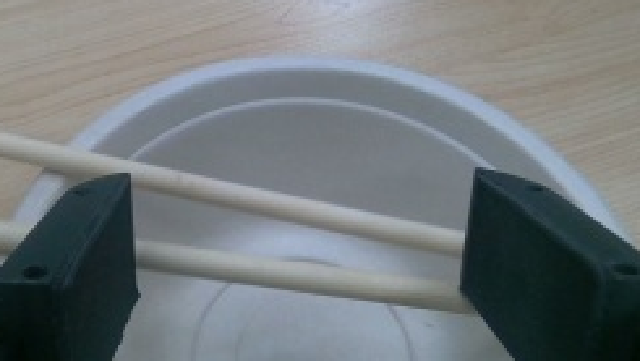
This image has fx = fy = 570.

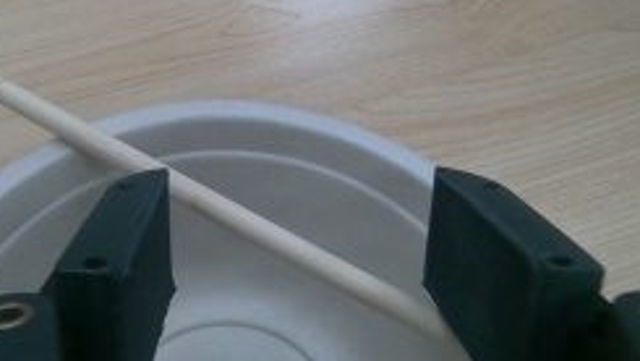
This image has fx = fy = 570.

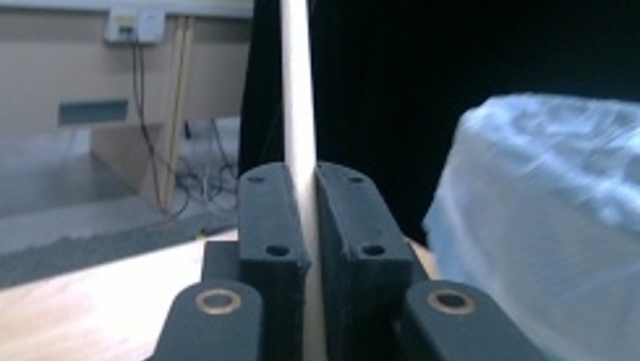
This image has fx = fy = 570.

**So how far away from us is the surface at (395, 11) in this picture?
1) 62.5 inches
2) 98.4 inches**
1) 62.5 inches

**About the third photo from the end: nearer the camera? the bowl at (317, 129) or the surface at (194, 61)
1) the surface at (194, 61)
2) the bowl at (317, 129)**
2) the bowl at (317, 129)

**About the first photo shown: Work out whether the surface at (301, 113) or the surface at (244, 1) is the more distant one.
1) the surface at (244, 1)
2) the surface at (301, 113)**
1) the surface at (244, 1)

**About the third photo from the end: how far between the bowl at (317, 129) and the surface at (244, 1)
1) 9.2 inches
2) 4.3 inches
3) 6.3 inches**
2) 4.3 inches

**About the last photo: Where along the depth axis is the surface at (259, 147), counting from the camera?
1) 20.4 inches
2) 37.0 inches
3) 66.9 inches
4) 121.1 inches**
3) 66.9 inches

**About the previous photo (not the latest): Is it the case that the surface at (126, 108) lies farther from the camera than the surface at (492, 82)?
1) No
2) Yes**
1) No

